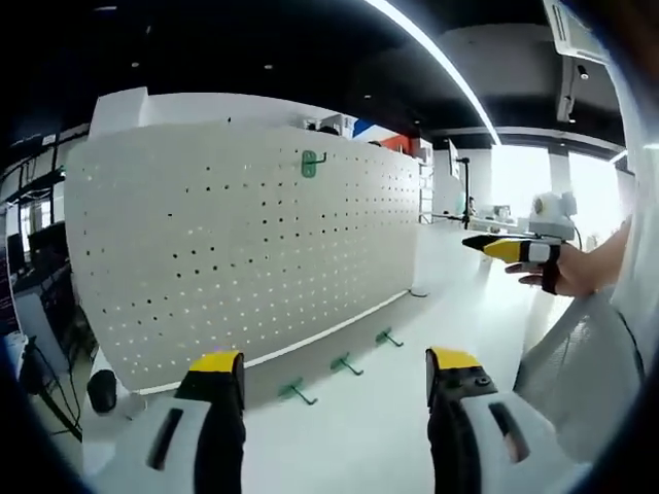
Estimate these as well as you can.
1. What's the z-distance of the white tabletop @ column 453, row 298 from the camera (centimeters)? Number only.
52.3
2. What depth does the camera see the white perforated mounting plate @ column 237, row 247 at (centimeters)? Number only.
27.0
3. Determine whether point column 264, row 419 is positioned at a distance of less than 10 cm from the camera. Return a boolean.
False
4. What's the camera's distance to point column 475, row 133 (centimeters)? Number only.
382.4
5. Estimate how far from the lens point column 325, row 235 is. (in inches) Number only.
14.3
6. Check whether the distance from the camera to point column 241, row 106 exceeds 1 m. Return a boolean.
True
